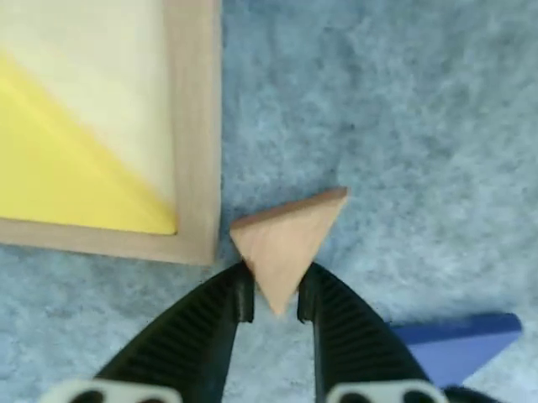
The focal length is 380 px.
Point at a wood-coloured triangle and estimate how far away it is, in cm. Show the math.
Pixel: (286, 238)
Edge pixels: (250, 216), (316, 253)
Size in the image = sqrt((316 - 250)**2 + (253 - 216)**2) = 76 px
True size ~ 2.1 cm
Depth = focal length * true size / size in the image = 380 * 2.1 / 76 = 10.5 cm
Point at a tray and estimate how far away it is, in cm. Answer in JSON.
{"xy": [194, 126], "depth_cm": 9.5}
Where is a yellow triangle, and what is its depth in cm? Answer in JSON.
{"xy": [67, 177], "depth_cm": 10.7}
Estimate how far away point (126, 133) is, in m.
0.099
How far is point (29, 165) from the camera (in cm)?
10.6
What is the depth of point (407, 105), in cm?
9.1
